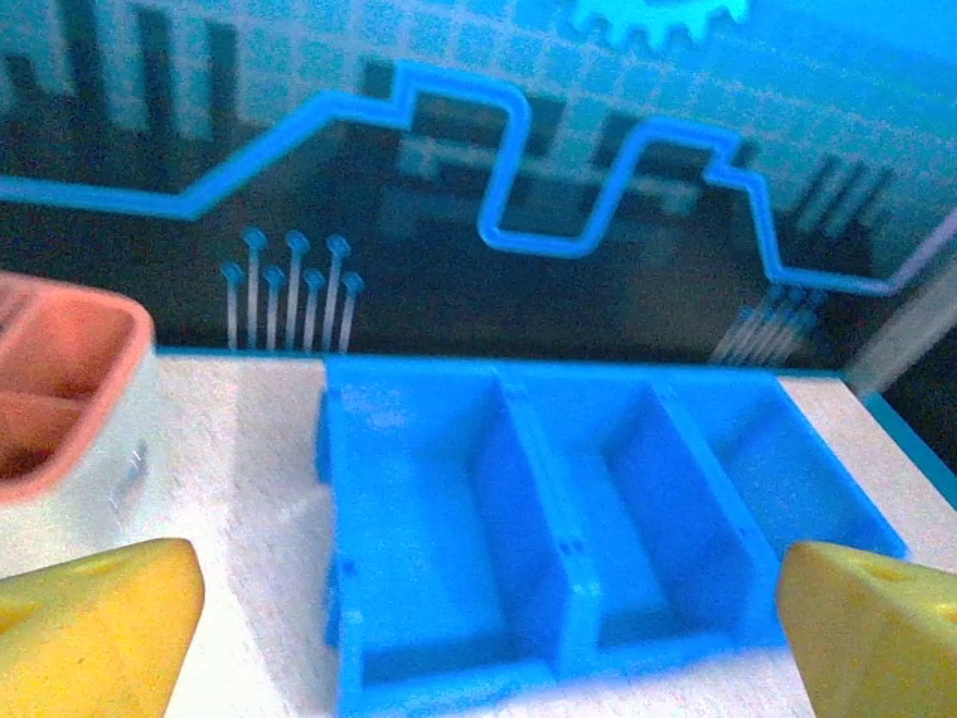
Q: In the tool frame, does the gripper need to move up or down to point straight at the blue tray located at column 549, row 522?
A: Down.
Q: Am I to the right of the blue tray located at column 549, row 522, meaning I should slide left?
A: Nope.
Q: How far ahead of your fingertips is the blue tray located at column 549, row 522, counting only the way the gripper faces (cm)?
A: 23.6 centimeters.
